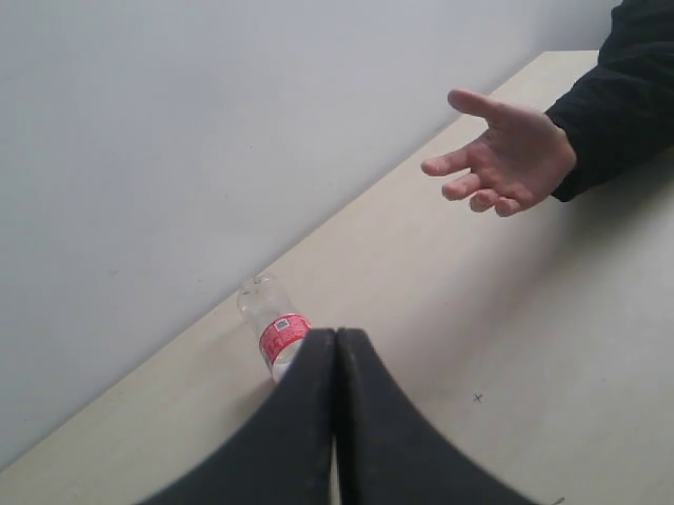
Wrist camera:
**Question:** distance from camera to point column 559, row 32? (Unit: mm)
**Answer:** Roughly 1030 mm.

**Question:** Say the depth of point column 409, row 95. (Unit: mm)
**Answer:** 834 mm from the camera.

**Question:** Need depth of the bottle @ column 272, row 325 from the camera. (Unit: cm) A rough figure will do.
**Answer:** 55 cm from the camera.

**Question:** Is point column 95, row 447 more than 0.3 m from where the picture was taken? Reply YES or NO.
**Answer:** YES

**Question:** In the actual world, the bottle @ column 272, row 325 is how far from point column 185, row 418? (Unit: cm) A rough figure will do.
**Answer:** Roughly 15 cm.

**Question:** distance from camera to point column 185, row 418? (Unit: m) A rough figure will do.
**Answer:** Maybe 0.58 m.

